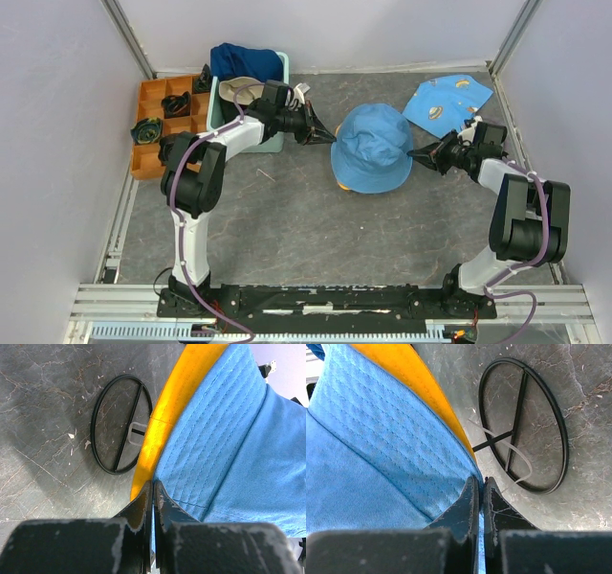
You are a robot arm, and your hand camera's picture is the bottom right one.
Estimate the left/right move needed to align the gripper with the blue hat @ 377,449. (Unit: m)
0.059m to the left
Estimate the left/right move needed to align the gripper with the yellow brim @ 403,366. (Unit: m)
0.042m to the left
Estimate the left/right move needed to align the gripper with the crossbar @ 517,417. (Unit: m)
0.034m to the right
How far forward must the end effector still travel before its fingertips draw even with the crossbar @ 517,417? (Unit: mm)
about 105mm
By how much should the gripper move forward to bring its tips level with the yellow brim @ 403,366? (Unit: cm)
about 4.2cm
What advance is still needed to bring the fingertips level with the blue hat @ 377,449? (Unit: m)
about 0.010m
